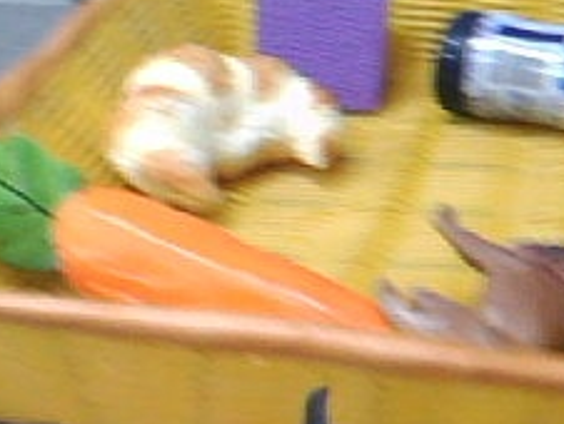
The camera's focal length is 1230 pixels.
If the camera had to dodge the carrot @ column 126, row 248, which way should it dodge, left or right?

right

Is it false that the carrot sits right of the photo's centre?

yes

